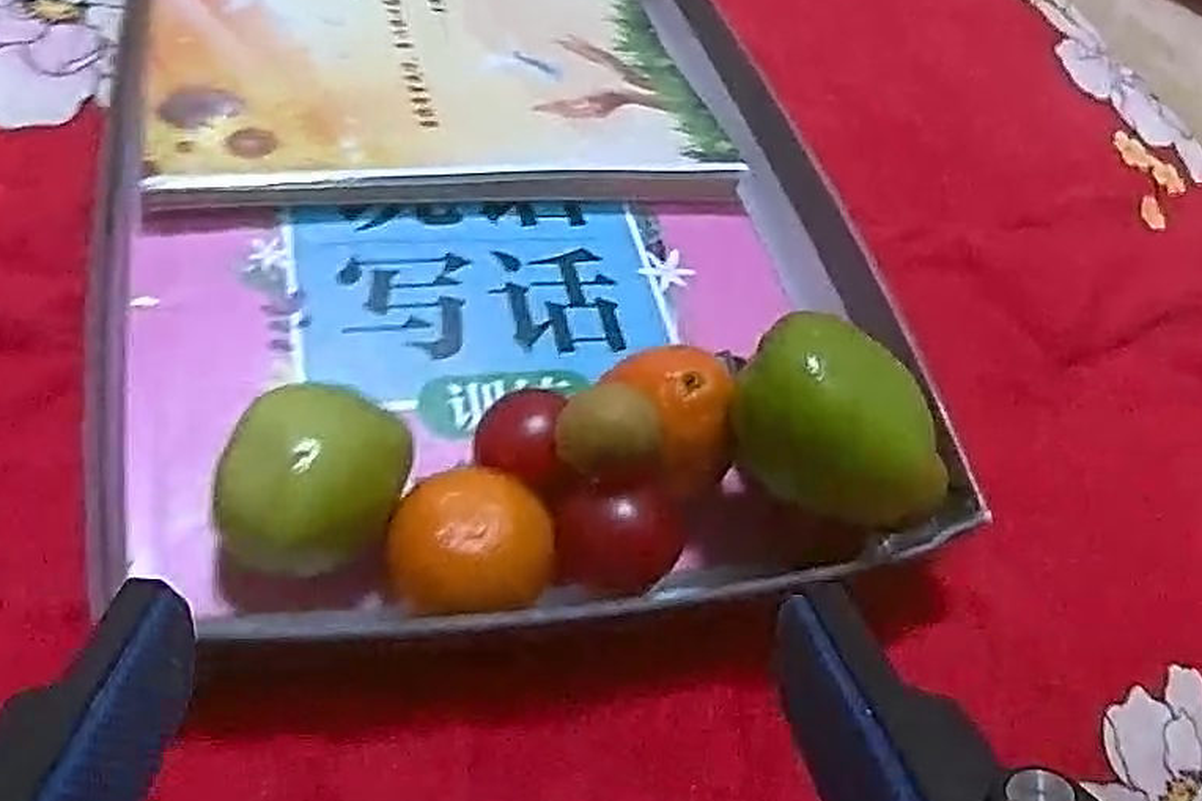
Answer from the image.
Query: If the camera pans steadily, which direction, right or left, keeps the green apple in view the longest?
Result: left
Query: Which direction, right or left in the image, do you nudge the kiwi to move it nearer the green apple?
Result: left
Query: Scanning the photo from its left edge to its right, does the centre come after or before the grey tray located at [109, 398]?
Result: after
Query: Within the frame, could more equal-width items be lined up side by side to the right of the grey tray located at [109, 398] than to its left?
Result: yes
